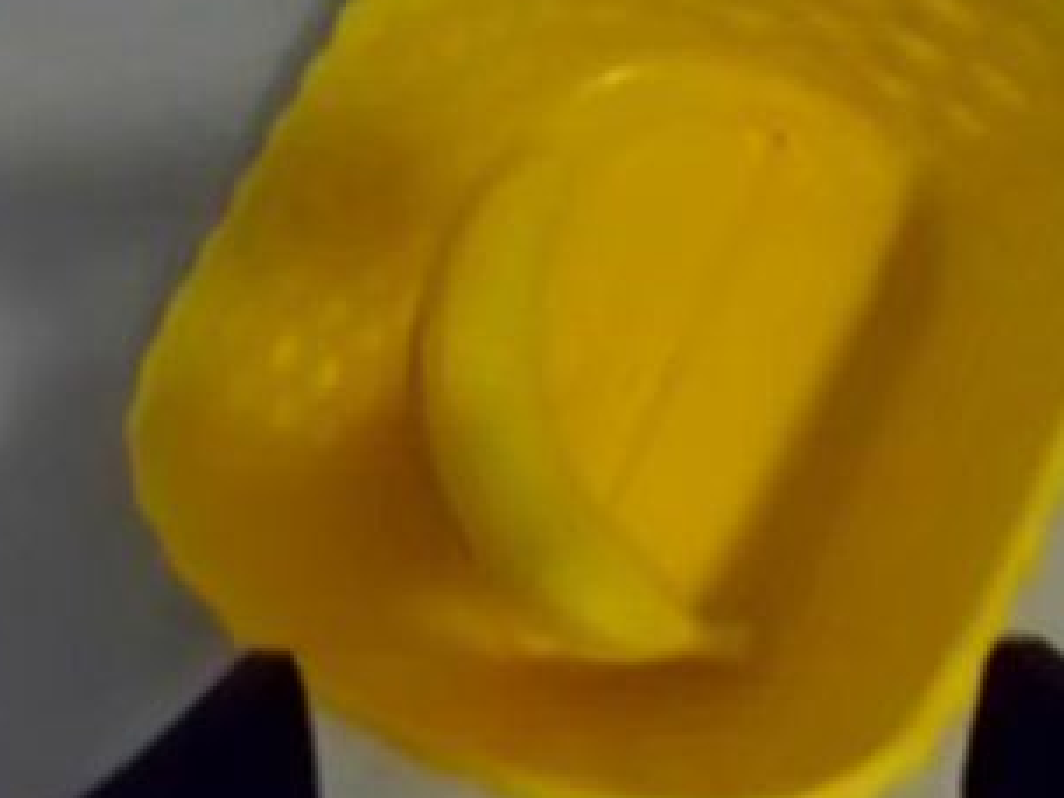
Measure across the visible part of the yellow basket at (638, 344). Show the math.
Real span ≈ 18.7 cm
Edges: (274, 134), (1055, 497)
Apparent span = √((1055 - 274)² + (497 - 134)²) = 861 px
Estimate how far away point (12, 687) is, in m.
0.377
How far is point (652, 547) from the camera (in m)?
0.385
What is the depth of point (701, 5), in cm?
37.3
